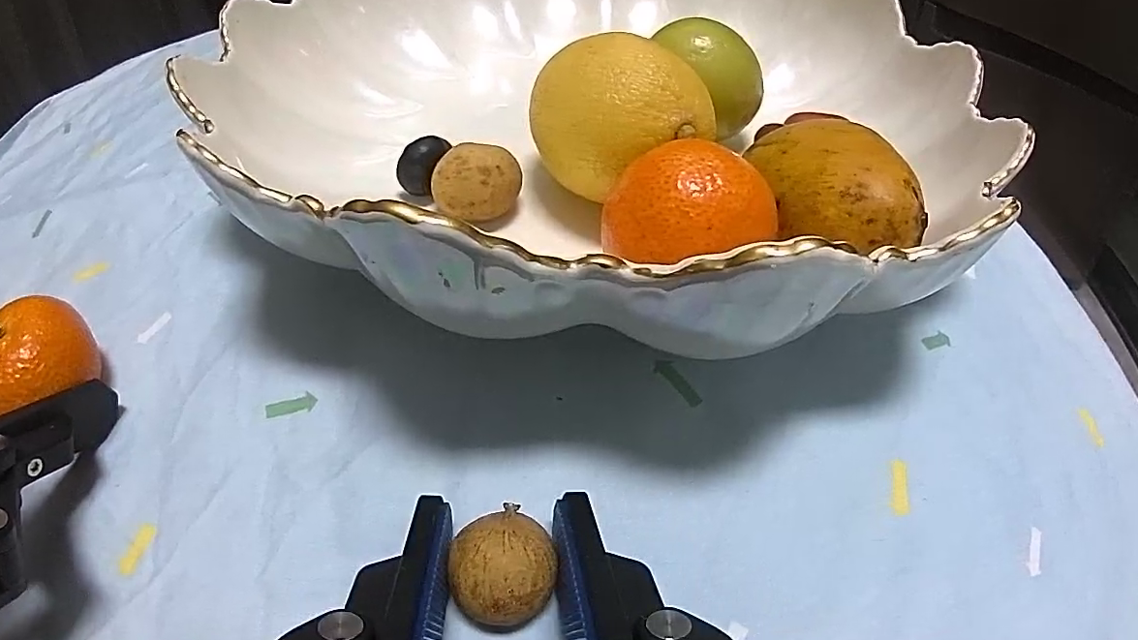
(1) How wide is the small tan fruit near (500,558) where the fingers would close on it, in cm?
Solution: 2.2 centimeters
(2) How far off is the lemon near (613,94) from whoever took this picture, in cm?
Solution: 14.6 centimeters
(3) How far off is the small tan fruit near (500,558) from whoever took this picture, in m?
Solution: 0.105 meters
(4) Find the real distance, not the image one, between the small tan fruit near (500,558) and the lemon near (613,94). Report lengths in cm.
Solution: 11.8 centimeters
